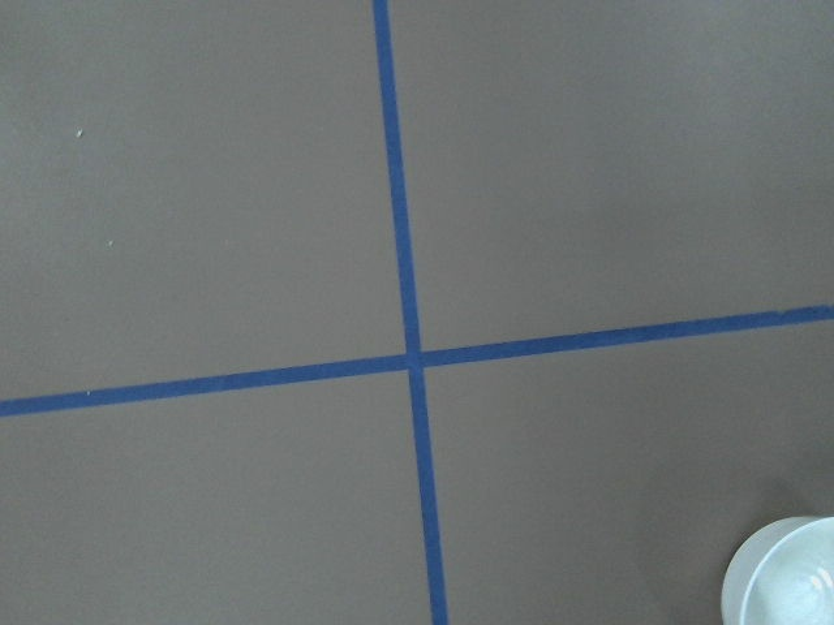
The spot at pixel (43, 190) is 0.000 metres above the table.
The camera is 0.385 metres above the table.
